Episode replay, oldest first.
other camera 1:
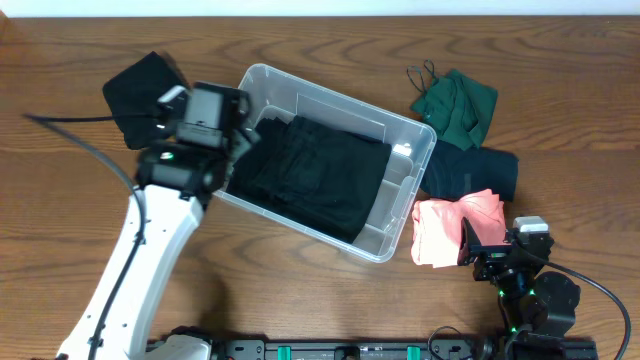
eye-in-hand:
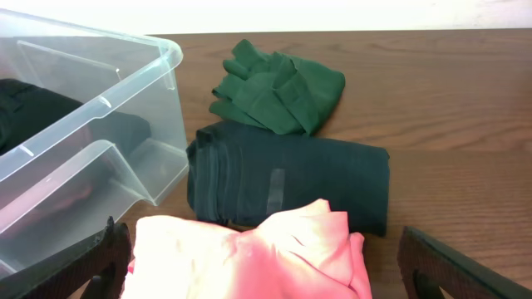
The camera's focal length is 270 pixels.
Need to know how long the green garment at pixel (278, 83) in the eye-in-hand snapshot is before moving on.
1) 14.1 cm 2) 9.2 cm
1
